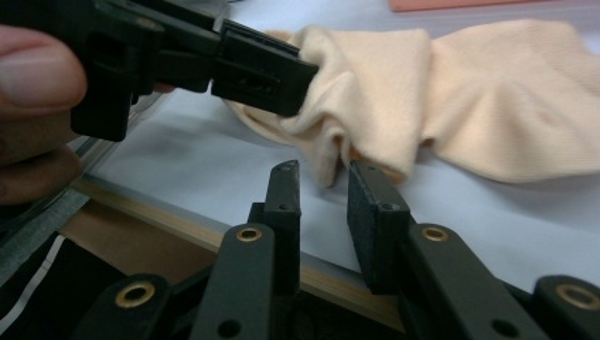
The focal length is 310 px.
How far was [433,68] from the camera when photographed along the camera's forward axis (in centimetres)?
14.0

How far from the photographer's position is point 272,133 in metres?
0.147

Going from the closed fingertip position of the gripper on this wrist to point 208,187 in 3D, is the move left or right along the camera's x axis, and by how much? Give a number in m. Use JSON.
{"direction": "left", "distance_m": 0.051}

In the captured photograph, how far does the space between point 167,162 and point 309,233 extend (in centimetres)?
9.1

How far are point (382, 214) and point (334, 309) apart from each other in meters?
0.043

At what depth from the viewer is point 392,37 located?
0.463 ft

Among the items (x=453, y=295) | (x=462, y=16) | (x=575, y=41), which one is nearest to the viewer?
(x=453, y=295)

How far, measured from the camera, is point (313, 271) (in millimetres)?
103

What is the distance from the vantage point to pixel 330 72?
106 mm

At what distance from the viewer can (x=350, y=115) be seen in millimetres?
99

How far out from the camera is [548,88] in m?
0.118

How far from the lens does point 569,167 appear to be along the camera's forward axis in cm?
8.9

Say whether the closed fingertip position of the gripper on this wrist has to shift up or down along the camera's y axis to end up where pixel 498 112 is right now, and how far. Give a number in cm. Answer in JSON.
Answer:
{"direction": "up", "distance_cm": 3.0}

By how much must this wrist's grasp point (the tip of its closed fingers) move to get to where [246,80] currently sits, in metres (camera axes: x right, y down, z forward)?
(-0.028, -0.042, 0.002)

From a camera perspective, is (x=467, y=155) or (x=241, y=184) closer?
(x=467, y=155)

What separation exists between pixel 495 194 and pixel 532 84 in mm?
53

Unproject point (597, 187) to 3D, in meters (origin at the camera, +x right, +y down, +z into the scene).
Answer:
(0.095, 0.005, 0.097)

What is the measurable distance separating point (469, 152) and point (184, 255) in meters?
0.124

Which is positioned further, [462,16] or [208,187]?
[462,16]

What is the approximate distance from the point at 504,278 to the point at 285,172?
0.070 metres

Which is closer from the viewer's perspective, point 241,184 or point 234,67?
point 234,67

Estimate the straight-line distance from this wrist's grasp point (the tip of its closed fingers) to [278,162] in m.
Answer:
0.036

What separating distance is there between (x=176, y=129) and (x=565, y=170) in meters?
0.175

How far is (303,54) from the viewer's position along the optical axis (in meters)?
0.123

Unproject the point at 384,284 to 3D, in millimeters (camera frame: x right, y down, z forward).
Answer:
(22, 28, 77)

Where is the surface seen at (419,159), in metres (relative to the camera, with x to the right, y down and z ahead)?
(0.048, -0.004, 0.121)

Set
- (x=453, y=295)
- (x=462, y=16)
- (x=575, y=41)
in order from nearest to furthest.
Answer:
(x=453, y=295) < (x=575, y=41) < (x=462, y=16)
